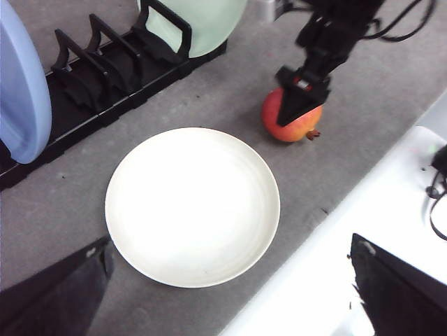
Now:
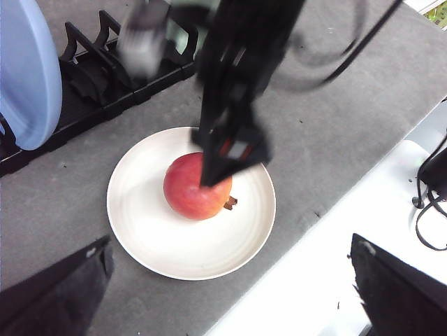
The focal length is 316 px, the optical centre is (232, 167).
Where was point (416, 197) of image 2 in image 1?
[430, 186]
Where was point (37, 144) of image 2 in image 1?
[32, 156]
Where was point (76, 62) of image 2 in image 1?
[70, 69]
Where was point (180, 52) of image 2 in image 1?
[175, 51]
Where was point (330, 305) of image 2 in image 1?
[341, 306]
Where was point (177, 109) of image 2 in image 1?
[176, 110]
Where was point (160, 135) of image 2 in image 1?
[158, 138]
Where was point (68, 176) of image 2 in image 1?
[66, 187]
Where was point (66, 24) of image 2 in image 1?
[56, 31]
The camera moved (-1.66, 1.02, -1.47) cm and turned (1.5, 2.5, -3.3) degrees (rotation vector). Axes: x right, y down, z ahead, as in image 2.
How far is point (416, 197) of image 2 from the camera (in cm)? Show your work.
In image 1: (430, 186)
Lens distortion: small
With the camera's turn undone = (430, 186) rotated by (-1.5, -2.5, 3.3) degrees = (410, 204)
Parallax in y = 204 - 197 = 7 px, too small to triangulate
Depth by eye ~ 48.0 cm
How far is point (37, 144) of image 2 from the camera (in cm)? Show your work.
In image 1: (32, 156)
Lens distortion: small
With the camera's turn undone = (32, 156) rotated by (-1.5, -2.5, 3.3) degrees = (13, 152)
Parallax in x = 13 - 37 = -24 px
Pixels from centre = 13 - 232 = -219 px
Depth = (focal length * move right - pixels from centre * move ahead) / parallax = (316 * (-1.66) - (-219) * (-1.47)) / (-24) = (-524.56 - 321.93) / (-24) = -846.49 / (-24) = 35.3 cm
